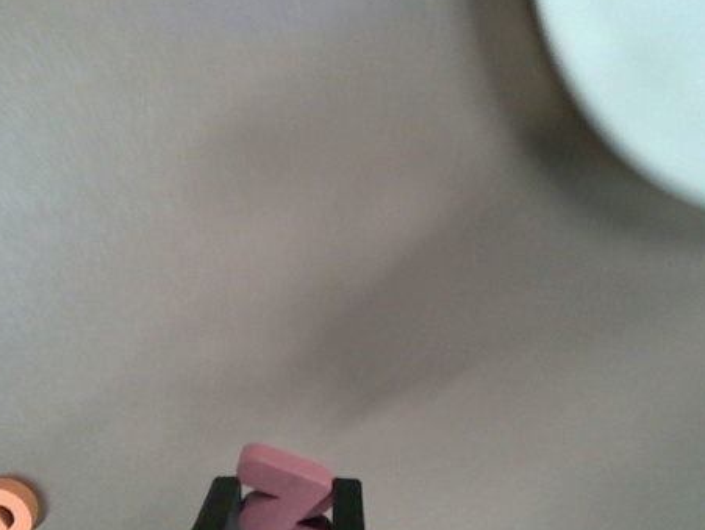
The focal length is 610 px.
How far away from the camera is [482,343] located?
0.23 meters

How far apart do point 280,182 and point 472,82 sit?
0.07 metres

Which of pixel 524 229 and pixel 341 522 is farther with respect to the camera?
pixel 524 229

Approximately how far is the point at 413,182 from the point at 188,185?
0.249 feet

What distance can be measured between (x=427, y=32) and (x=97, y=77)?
0.11m

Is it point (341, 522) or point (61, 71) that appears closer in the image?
point (341, 522)

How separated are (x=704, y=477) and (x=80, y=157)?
0.903ft

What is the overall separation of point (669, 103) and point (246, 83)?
0.471 ft

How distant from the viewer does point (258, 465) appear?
0.474 ft

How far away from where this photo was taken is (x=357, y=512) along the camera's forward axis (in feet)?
0.45

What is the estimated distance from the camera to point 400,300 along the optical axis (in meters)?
0.22

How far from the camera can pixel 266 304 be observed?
0.21 metres

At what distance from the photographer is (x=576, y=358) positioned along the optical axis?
23.5cm

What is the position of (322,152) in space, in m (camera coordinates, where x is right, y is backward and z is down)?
(-0.010, -0.204, -0.037)

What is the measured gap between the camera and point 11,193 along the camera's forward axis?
19.0 centimetres

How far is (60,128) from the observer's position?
18.9 centimetres

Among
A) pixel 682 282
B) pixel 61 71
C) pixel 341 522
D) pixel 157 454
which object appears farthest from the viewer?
pixel 682 282

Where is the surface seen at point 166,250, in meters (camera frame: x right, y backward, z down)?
(-0.063, -0.202, -0.005)

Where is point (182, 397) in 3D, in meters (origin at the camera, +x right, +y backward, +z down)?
(-0.061, -0.212, 0.048)

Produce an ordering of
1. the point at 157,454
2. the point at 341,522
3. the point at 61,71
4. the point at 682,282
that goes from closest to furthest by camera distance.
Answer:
the point at 341,522
the point at 61,71
the point at 157,454
the point at 682,282

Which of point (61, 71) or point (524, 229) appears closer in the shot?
point (61, 71)

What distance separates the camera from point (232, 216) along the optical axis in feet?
0.67

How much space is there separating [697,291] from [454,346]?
0.10m
